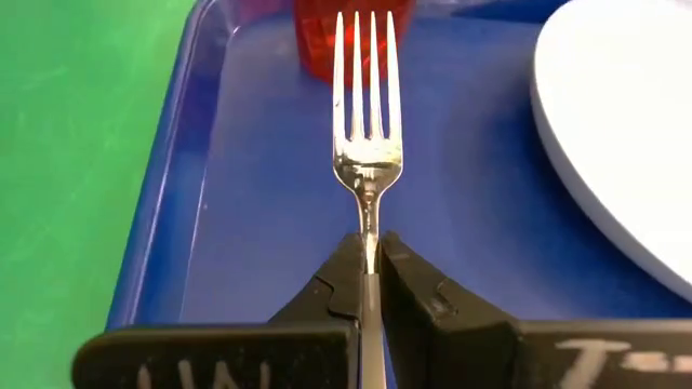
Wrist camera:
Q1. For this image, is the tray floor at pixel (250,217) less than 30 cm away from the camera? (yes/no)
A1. yes

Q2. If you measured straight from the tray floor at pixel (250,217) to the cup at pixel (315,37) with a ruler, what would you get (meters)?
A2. 0.107 m

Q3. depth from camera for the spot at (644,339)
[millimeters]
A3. Depth: 35 mm.

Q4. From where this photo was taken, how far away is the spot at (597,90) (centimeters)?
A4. It's about 23.3 cm away.

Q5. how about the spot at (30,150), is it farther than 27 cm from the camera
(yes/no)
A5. no

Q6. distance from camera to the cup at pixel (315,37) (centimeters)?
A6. 19.7 cm or so.

